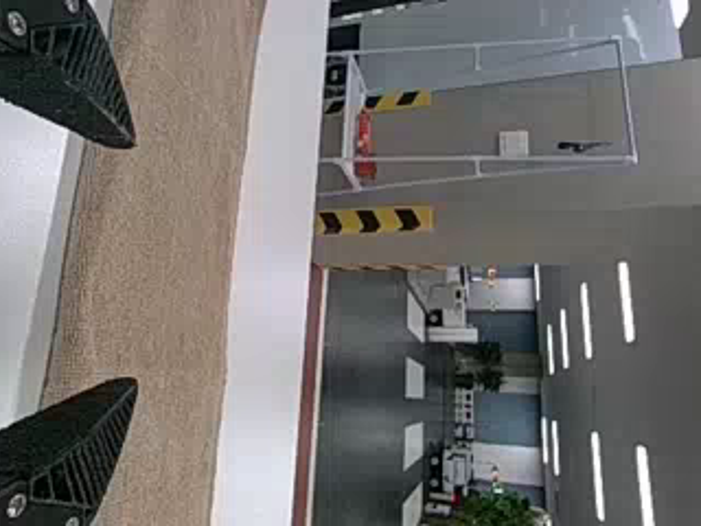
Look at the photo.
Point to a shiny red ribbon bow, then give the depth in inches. This photo doesn't show any shiny red ribbon bow.
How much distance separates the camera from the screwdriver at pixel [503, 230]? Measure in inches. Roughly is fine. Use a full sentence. This photo doesn't show any screwdriver.
